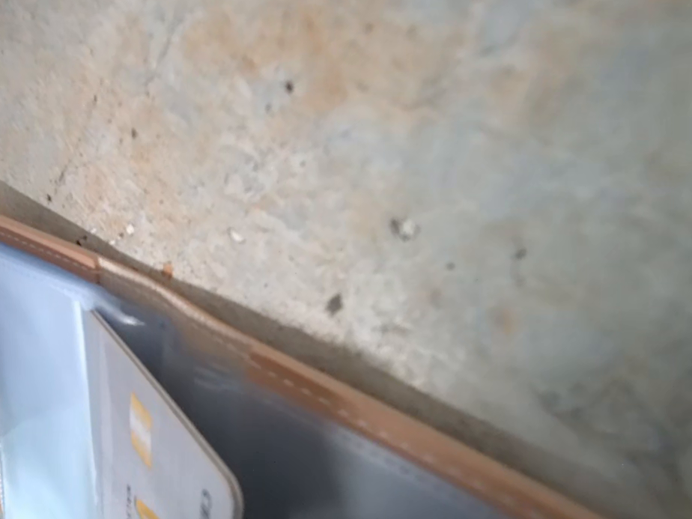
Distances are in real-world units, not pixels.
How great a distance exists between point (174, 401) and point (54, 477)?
73mm

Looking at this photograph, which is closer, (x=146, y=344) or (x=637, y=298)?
(x=637, y=298)

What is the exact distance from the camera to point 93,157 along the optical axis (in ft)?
0.319

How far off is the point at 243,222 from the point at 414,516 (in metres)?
0.047

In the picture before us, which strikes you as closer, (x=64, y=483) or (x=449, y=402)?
(x=449, y=402)

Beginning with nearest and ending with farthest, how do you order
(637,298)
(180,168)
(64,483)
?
(637,298)
(180,168)
(64,483)

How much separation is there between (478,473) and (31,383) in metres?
0.110

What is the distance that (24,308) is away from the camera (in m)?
0.108

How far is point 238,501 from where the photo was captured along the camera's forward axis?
7.6 centimetres

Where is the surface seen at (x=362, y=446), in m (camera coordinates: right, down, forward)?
(0.002, 0.025, 0.074)

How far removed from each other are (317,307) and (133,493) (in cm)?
6.2

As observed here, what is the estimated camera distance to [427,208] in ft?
0.224

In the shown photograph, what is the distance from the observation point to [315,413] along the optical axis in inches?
3.03

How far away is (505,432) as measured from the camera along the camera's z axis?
0.068 m

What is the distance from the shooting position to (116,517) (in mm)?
107

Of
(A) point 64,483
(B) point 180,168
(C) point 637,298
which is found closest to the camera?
(C) point 637,298

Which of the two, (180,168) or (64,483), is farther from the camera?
(64,483)

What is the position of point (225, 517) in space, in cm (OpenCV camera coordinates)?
(-1.9, 3.9, 7.6)

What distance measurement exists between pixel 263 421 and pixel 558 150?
0.052 metres

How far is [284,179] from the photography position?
77 mm

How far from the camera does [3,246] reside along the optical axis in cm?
10.6

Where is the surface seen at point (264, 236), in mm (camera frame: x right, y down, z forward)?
(-13, -3, 80)

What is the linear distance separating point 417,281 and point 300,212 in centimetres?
1.9
